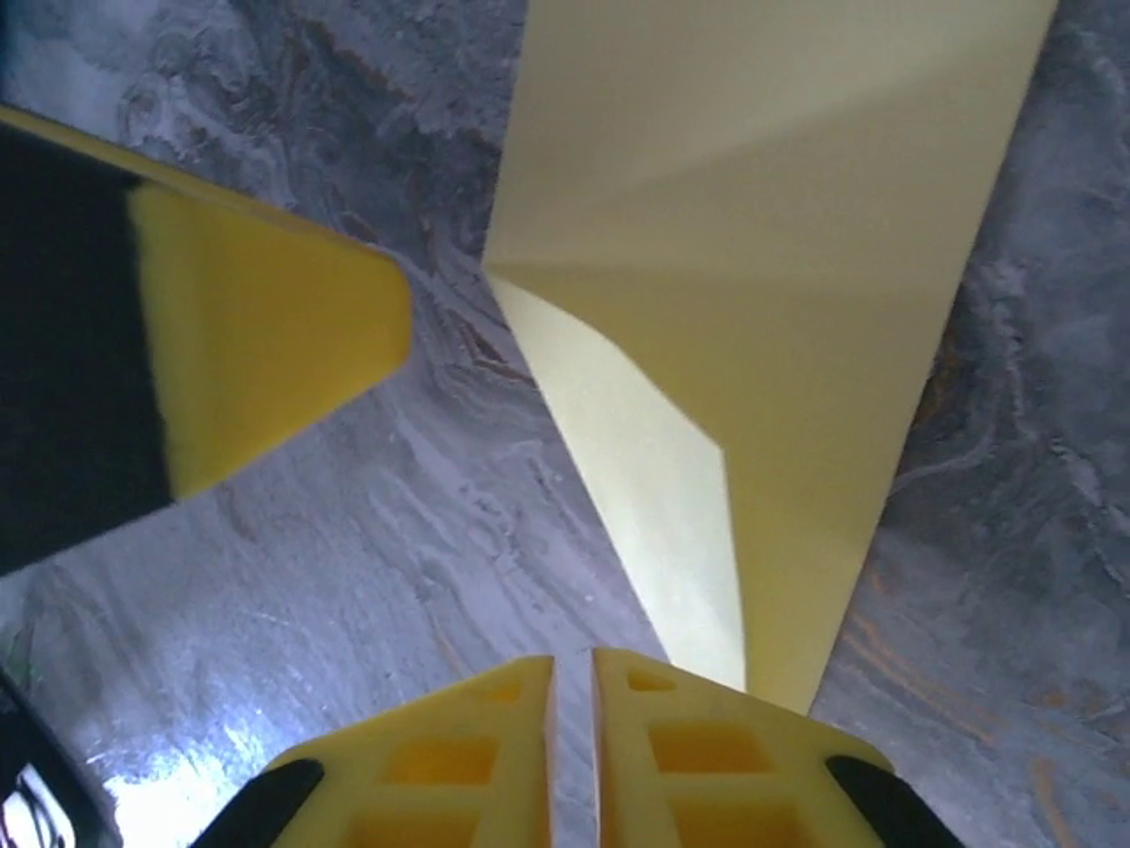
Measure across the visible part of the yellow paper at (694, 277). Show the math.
Actual size: about 9.8 cm
Edge pixels: (495, 210), (929, 356)
Size in pixels = sqrt((929 - 495)^2 + (356 - 210)^2) = 458 px
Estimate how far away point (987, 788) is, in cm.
11.9
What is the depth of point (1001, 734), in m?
0.12
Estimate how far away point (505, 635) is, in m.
0.17
